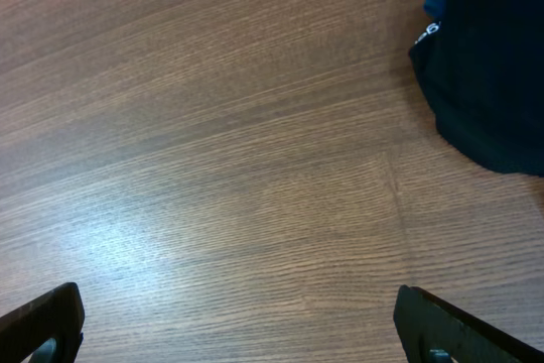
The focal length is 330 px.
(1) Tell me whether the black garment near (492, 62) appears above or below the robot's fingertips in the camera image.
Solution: above
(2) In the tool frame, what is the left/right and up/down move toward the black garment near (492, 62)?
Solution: right: 15.2cm, up: 5.5cm
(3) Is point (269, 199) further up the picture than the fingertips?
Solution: yes
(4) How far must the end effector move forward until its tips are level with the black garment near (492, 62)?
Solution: 14.2cm
